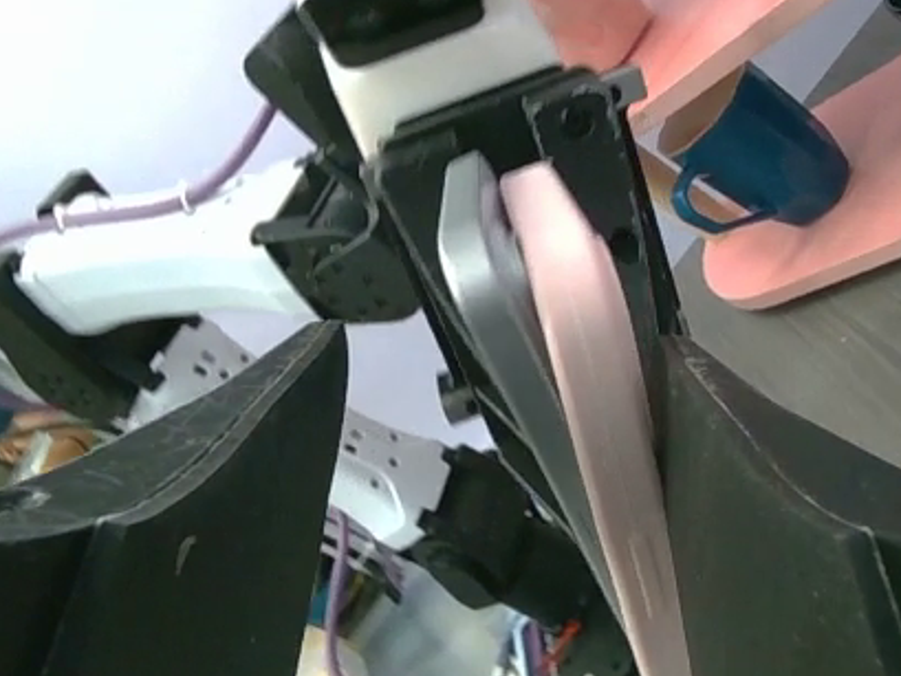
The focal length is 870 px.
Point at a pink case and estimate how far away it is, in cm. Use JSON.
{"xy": [578, 293], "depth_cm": 12.4}
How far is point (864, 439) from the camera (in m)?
0.479
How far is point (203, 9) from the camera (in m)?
0.741
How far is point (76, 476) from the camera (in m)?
0.080
